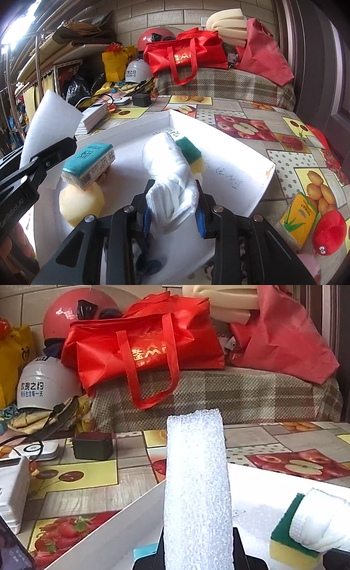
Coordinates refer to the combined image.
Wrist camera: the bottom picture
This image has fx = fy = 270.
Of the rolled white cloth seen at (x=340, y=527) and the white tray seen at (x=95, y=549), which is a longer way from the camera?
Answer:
I think the white tray.
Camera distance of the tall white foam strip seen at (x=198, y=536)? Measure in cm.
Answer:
About 8.0cm.
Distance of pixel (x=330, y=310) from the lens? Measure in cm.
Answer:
Maybe 78.6cm.
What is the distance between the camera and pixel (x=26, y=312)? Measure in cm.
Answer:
Around 86.9cm.
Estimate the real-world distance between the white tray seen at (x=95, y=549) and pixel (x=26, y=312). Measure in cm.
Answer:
Around 100.1cm, point to point.
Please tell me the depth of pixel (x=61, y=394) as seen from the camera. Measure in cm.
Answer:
74.7cm.
